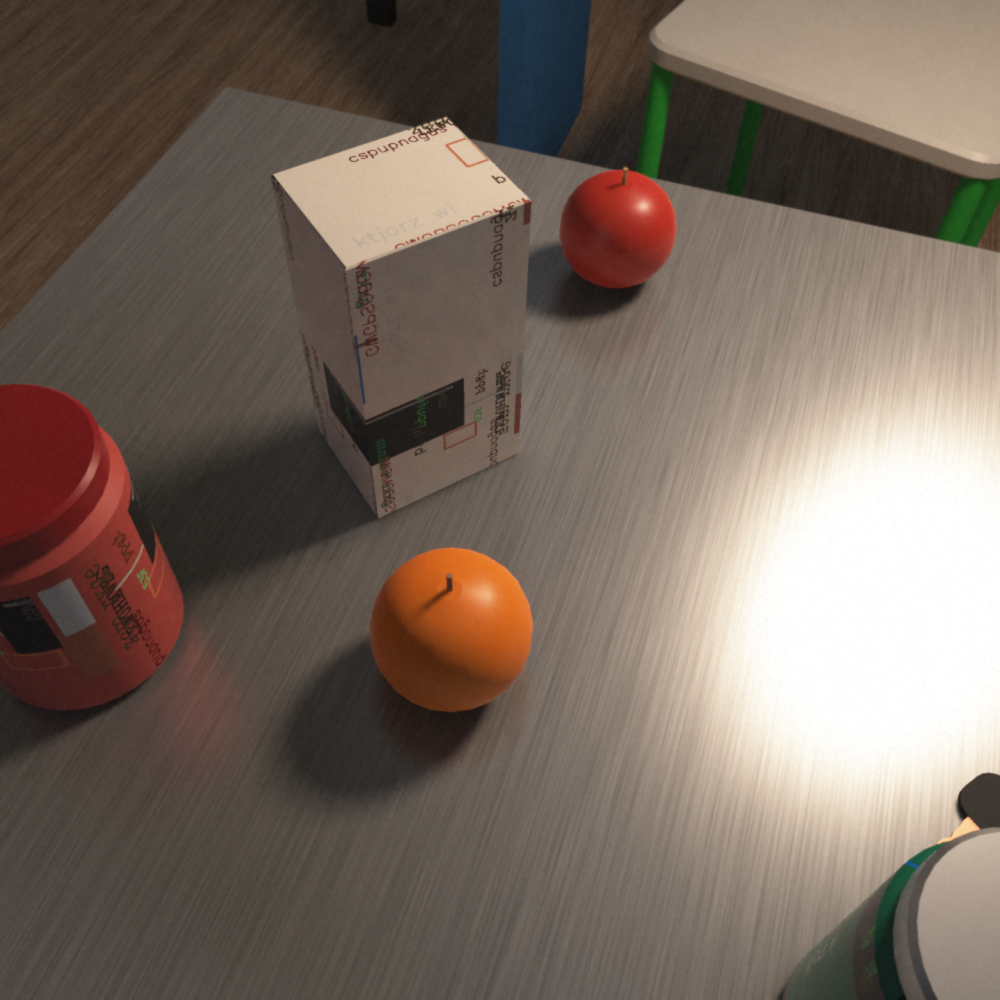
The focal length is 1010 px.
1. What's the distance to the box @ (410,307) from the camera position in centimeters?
41.0 cm
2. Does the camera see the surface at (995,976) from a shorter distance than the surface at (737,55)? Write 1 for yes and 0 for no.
1
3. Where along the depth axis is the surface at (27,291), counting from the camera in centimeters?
156.8 cm
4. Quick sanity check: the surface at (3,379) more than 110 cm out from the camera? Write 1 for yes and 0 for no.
0
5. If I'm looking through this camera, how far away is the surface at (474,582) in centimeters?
40.9 cm
